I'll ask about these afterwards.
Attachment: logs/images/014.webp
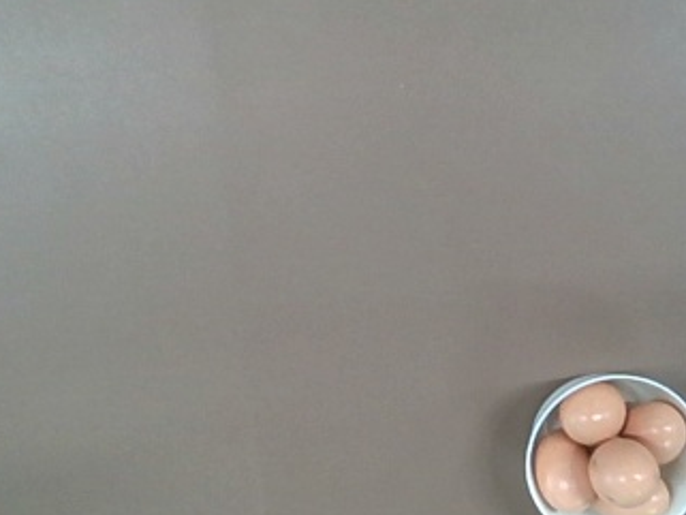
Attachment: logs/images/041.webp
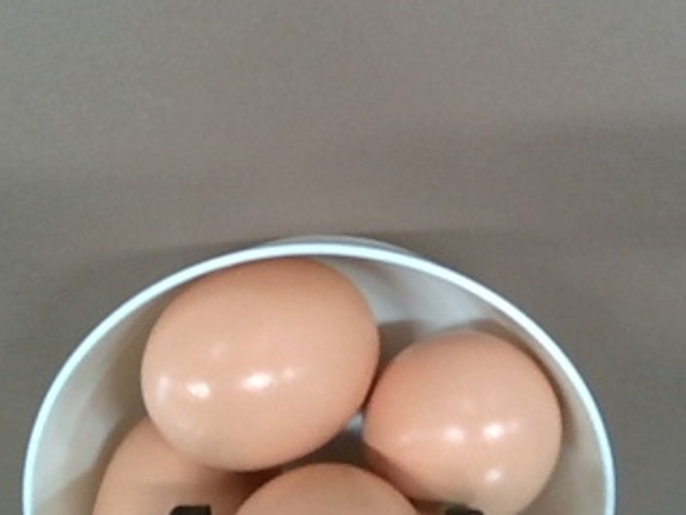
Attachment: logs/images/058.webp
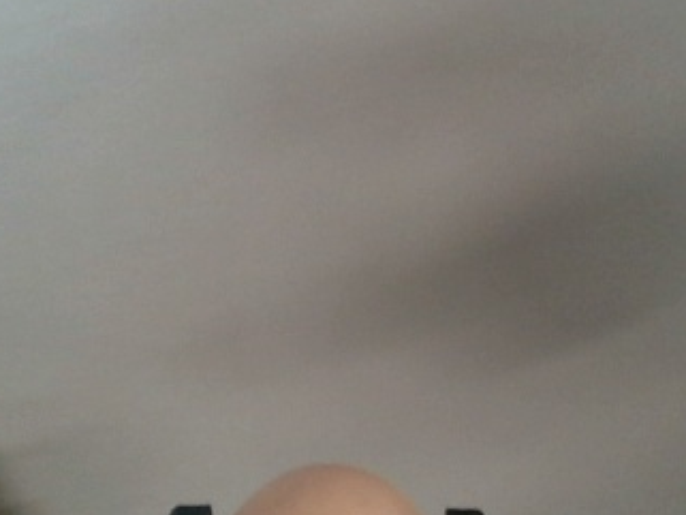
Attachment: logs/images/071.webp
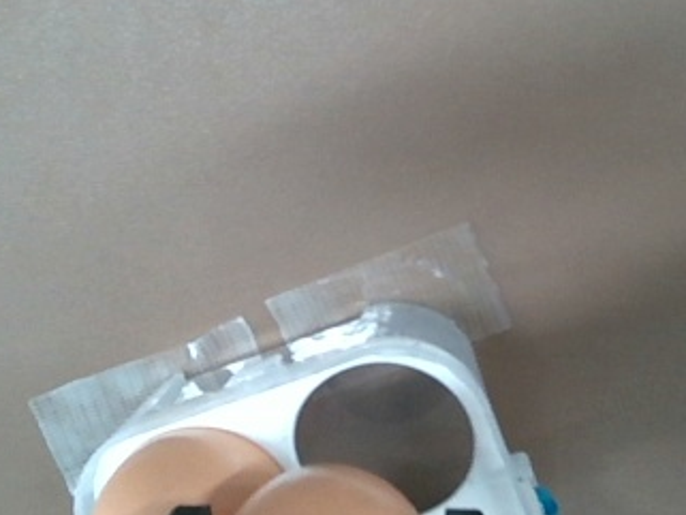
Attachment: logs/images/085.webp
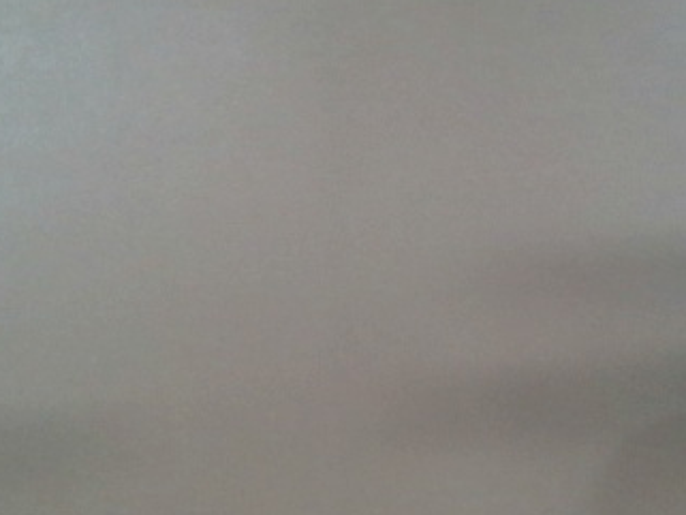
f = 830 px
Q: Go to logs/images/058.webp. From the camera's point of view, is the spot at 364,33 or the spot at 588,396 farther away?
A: The spot at 588,396 is the more distant one.
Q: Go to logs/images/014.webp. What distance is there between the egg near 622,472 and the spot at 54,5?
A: Straight line: 47.4 centimetres.
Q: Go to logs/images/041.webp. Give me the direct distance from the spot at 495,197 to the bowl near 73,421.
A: It's about 10.4 centimetres.
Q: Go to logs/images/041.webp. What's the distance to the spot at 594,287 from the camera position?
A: Somewhere near 19.7 centimetres.
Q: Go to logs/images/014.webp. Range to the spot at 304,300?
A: The spot at 304,300 sits about 57.2 centimetres away.
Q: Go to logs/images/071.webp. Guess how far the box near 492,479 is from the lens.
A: Roughly 19.2 centimetres from the viewpoint.
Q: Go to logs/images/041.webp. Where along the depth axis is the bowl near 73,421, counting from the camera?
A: 17.3 centimetres from the camera.
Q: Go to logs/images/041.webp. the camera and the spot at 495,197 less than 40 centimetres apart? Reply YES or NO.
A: YES
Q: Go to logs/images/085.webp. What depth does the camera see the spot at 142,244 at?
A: 47.5 centimetres.
